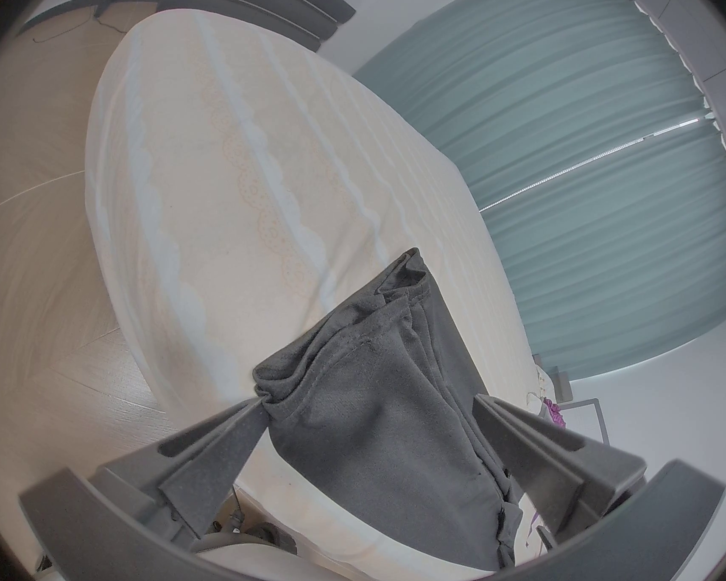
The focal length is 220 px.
Prompt: Which has the lower depth value, the spot at pixel (232,324) or the spot at pixel (391,231)?
1) the spot at pixel (391,231)
2) the spot at pixel (232,324)
Response: 2) the spot at pixel (232,324)

Prompt: Would you say the spot at pixel (476,231) sits under 300 mm away from the camera?
1) Yes
2) No
Response: 2) No

Prompt: Which of the spot at pixel (285,287) and the spot at pixel (547,145) is the camera farther from?
1) the spot at pixel (547,145)
2) the spot at pixel (285,287)
Response: 1) the spot at pixel (547,145)

Prompt: Which is nearer in depth, the spot at pixel (210,349) or the spot at pixel (229,462)?
1) the spot at pixel (229,462)
2) the spot at pixel (210,349)
Response: 1) the spot at pixel (229,462)

Prompt: Estimate how far the spot at pixel (229,462) lies from the spot at pixel (391,231) in the physical scene.
1) 52 mm
2) 211 mm
3) 105 mm
4) 425 mm
Response: 2) 211 mm

Prompt: Please give distance of the spot at pixel (210,349) from the spot at pixel (476,231).
1) 1286 mm
2) 854 mm
3) 1934 mm
Response: 2) 854 mm

